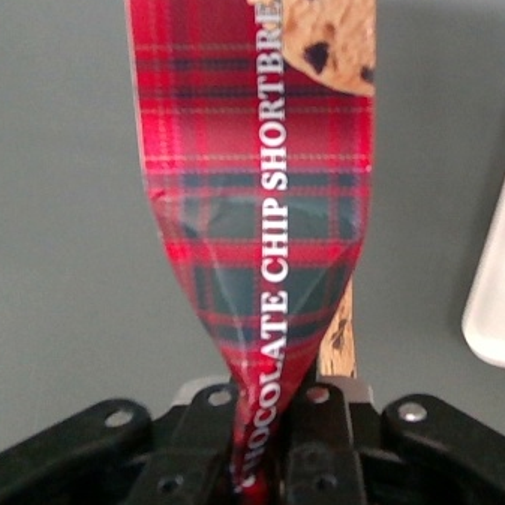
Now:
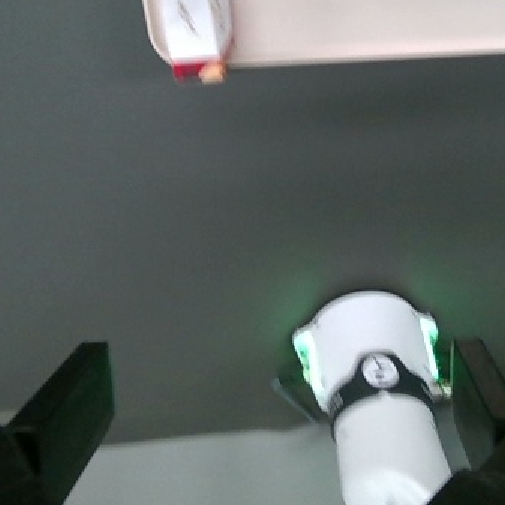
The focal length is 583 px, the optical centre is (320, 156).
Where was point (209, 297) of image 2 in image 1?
out of view
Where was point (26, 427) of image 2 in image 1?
on the gripper
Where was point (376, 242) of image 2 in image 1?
out of view
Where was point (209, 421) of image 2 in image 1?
out of view
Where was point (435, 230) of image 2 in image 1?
out of view
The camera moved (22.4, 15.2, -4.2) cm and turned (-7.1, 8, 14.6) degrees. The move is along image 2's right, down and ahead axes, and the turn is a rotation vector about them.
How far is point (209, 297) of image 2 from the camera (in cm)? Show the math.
Match in image 1: out of view, so can't triangulate
Depth by eye ≈ 66.8 cm
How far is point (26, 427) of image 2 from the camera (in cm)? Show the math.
Match in image 1: it moves with the camera, so can't triangulate
Depth by eye ≈ 11.3 cm
